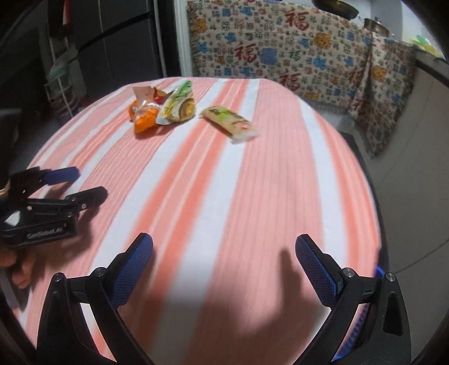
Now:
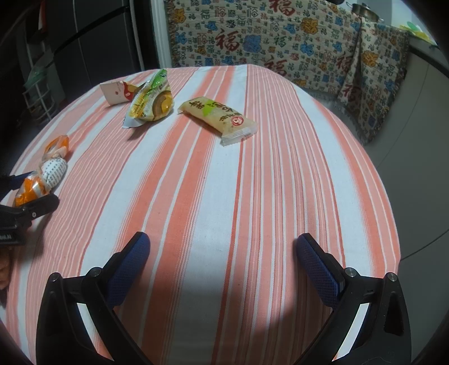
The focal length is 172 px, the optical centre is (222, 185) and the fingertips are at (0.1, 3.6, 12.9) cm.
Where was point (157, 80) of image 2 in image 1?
[184, 89]
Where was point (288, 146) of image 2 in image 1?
[285, 149]
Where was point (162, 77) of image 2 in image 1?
[188, 87]
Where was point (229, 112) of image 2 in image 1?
[239, 119]
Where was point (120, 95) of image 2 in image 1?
[150, 98]
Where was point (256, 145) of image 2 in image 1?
[258, 146]
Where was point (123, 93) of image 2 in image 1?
[153, 97]
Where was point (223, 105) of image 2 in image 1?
[235, 113]
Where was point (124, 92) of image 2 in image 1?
[154, 95]
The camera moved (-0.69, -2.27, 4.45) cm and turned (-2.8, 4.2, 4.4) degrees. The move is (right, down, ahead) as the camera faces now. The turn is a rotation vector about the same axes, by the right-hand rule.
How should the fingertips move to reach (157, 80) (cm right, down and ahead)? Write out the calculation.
Match in image 1: (184, 89)
Lens distortion: too large to triangulate
Estimated depth ≈ 16.4 cm
Right of the camera ≈ -7.6 cm
Down from the camera ≈ -12.4 cm
Offset = (right, down, depth) − fingertips = (-7.6, -12.4, 16.4) − (0.1, 3.6, 12.9) = (-7.7, -16.0, 3.5) cm
If I closed now, would that point be between the fingertips? no
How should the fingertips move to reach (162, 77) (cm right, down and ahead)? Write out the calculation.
Match in image 1: (188, 87)
Lens distortion: too large to triangulate
Estimated depth ≈ 16.7 cm
Right of the camera ≈ -7.2 cm
Down from the camera ≈ -13.0 cm
Offset = (right, down, depth) − fingertips = (-7.2, -13.0, 16.7) − (0.1, 3.6, 12.9) = (-7.3, -16.6, 3.8) cm
If I closed now, would that point be between the fingertips? no
